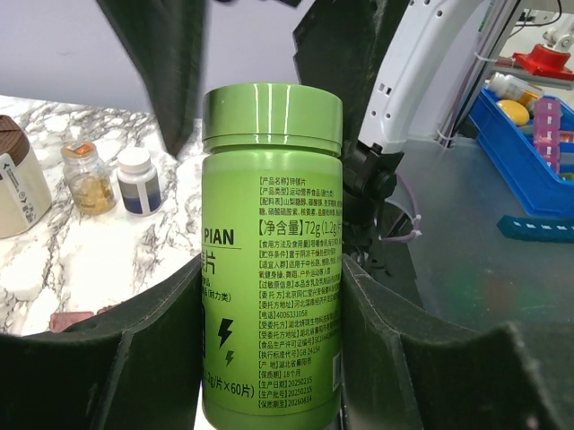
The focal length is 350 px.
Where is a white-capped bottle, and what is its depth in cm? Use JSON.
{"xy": [138, 181], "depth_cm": 45.3}
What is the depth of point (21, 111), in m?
0.630
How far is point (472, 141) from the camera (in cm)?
78.9
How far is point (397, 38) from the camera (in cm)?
37.2
